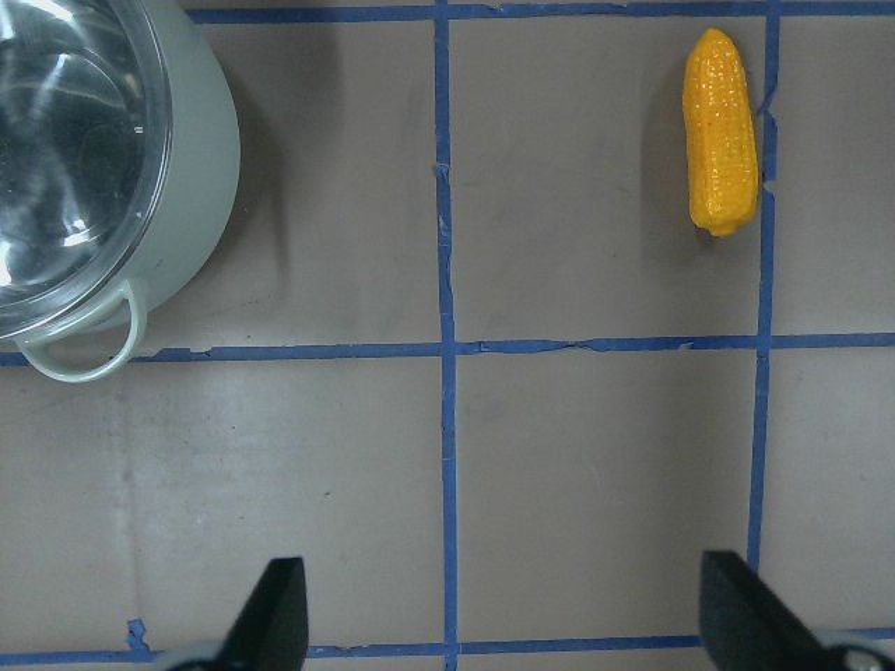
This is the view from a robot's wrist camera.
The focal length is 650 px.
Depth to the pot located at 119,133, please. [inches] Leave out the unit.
16.5
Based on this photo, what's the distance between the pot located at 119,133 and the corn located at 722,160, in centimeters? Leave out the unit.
39.6
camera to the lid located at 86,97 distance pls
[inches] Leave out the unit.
16.3
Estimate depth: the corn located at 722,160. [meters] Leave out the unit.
0.428
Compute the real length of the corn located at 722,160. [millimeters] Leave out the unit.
139
